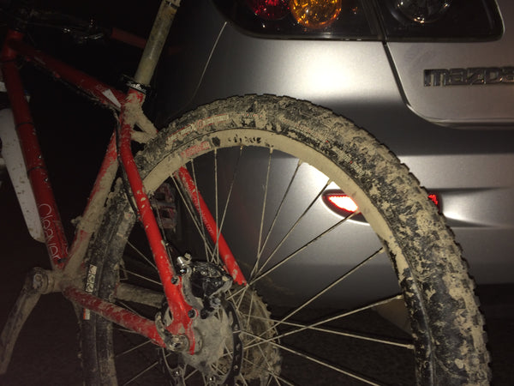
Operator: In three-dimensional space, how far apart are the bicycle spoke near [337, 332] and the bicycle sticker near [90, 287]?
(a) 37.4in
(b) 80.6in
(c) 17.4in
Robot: c
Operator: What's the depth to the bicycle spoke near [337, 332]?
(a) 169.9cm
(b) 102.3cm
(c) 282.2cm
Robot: b
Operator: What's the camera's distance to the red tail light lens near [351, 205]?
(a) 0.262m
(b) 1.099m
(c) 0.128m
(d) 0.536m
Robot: b
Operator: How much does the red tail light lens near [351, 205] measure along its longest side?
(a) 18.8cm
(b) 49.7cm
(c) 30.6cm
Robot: a
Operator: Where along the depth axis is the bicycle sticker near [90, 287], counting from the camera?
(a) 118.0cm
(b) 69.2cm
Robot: a
